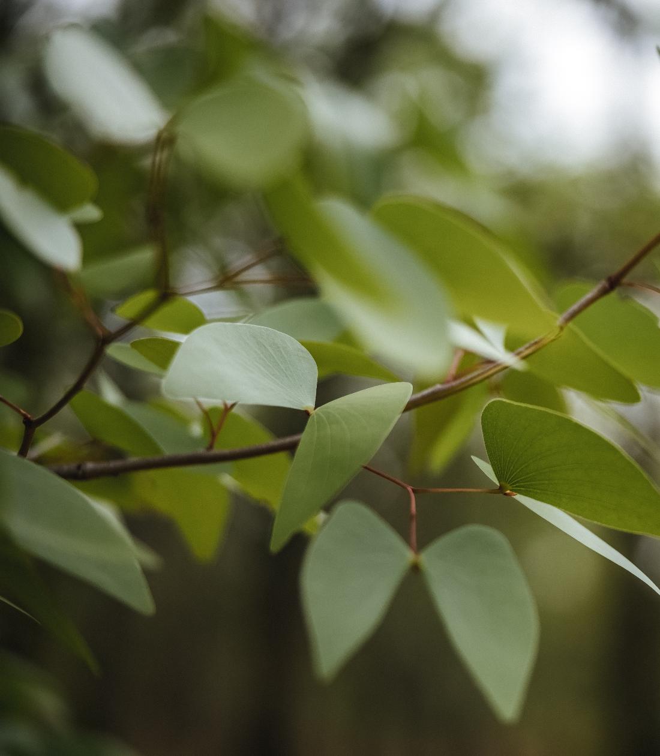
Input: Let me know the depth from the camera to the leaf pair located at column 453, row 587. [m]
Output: The leaf pair located at column 453, row 587 sits about 0.322 meters away.
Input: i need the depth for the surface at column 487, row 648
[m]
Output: Close to 0.307 meters.
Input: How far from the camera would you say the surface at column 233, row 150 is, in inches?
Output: That's 12.7 inches.
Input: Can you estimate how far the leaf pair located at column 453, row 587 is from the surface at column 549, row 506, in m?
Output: The distance is about 0.050 meters.
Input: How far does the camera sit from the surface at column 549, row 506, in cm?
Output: It's 33.5 centimeters away.
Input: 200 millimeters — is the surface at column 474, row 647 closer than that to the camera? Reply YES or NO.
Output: NO
